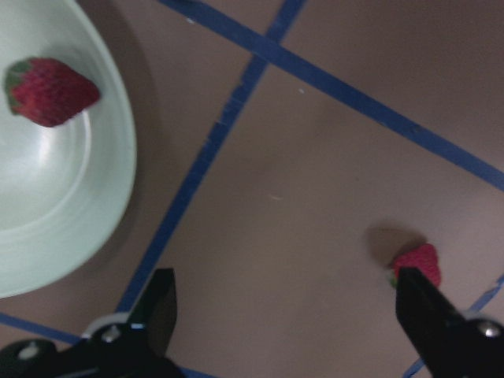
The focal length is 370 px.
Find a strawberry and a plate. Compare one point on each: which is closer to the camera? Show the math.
Strawberry: pixel (46, 92), depth ≈ 16.3 cm
Plate: pixel (67, 175), depth ≈ 20.5 cm
Compare the depths: 16.3 < 20.5
Closer: strawberry
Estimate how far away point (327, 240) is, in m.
0.244
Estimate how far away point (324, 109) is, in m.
0.205
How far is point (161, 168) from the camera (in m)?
0.213
